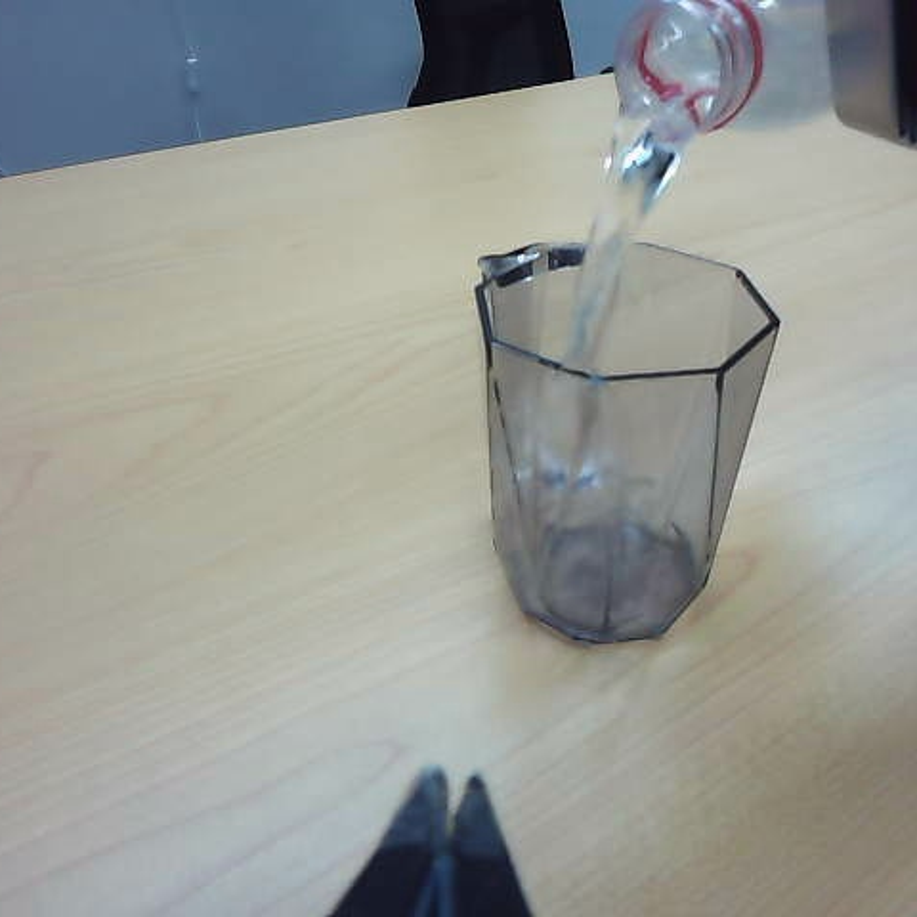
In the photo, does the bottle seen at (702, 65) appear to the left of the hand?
no
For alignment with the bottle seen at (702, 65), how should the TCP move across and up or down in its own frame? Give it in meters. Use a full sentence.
To center the bottle seen at (702, 65) on the tool axis, the gripper moves 0.046m to the right and 0.061m up.
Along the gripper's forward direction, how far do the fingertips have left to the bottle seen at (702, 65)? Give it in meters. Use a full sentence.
To be level with the bottle seen at (702, 65), the gripper must still advance 0.158m.
